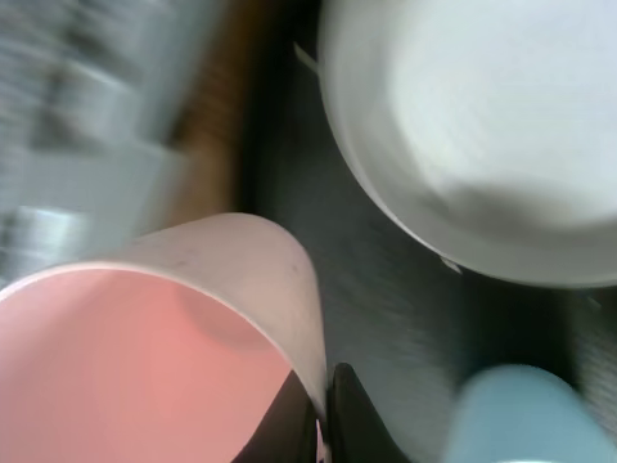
What's the range from the camera to the surface at x=307, y=126? Tell me briefly. Answer: Depth: 22 centimeters.
Tell me how far into the scene the surface at x=463, y=40 sits, measured from the camera. Tell me briefly. Answer: Estimated at 18 centimeters.
Can you tell me whether the surface at x=514, y=104 or the surface at x=14, y=308 is closer to the camera? Answer in a sentence. Answer: The nearer one is the surface at x=14, y=308.
